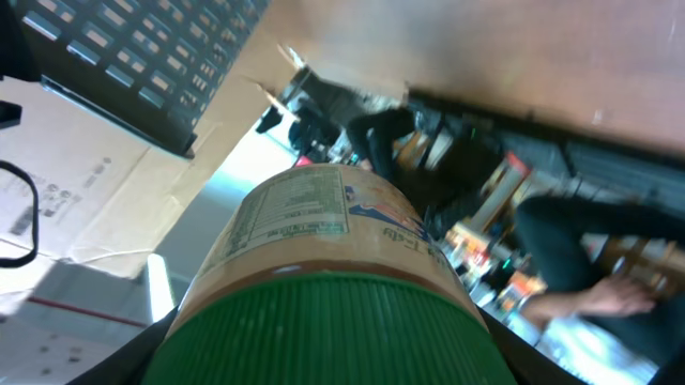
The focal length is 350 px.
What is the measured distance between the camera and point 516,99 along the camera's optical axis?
362 mm

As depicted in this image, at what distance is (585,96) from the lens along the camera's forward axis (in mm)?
285

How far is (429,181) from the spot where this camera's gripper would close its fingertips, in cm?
32.8

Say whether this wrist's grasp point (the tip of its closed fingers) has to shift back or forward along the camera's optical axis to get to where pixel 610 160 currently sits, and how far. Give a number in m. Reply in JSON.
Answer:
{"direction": "forward", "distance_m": 0.215}

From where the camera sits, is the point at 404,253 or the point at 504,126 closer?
the point at 404,253

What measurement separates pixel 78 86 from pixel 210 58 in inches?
6.24

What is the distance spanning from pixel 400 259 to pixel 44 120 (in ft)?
2.714

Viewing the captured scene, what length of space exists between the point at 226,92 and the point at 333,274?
0.847 metres

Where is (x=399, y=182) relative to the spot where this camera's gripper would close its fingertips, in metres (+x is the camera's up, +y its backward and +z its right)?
(0.045, -0.310, 0.070)

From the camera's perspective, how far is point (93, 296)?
337.0 cm

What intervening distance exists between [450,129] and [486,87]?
2.90 inches

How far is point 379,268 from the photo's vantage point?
0.220 ft

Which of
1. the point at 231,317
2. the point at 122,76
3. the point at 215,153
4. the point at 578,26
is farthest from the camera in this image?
the point at 215,153

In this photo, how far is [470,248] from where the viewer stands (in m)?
1.708

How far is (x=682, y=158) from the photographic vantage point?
0.881 feet

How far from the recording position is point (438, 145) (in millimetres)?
444

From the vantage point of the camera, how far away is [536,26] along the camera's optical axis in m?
0.256

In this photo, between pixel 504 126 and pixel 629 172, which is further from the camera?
pixel 504 126

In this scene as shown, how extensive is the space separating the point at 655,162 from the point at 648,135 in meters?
0.024

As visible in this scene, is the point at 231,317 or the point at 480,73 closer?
the point at 231,317

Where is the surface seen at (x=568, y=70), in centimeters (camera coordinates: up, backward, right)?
(9.6, -27.3, 18.2)

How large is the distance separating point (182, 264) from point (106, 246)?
138.97 inches

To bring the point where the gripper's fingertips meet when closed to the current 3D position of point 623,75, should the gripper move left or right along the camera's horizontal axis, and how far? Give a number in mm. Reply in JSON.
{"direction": "right", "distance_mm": 199}

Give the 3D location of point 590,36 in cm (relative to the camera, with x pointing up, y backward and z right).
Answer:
(10.4, -23.2, 17.0)

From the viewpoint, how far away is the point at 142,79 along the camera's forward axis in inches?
16.63

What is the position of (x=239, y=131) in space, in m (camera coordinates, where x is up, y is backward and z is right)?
(0.157, -0.904, -0.261)

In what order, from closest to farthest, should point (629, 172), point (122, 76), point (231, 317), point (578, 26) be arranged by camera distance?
1. point (231, 317)
2. point (578, 26)
3. point (629, 172)
4. point (122, 76)
